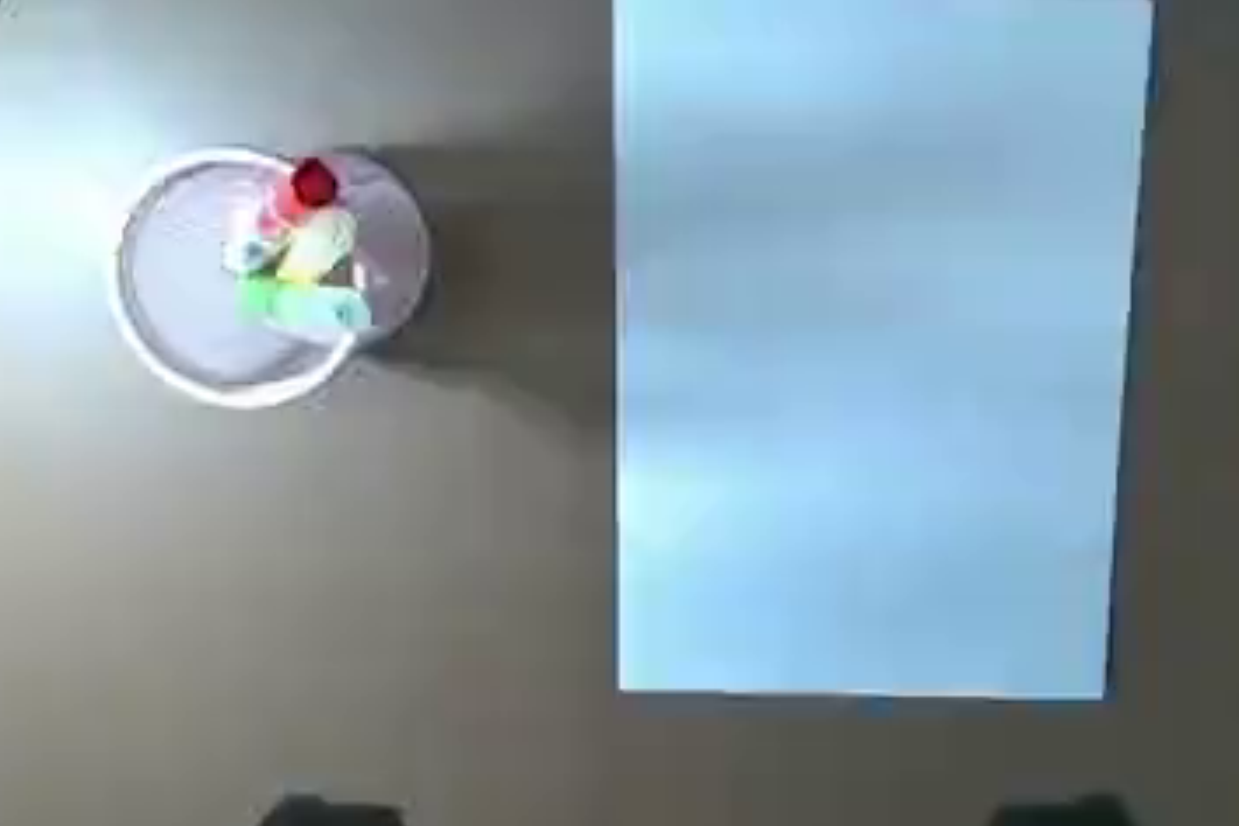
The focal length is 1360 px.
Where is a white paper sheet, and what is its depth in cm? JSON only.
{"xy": [876, 187], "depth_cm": 54.8}
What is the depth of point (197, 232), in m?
0.479
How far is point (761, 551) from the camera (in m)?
0.580
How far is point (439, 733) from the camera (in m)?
0.597
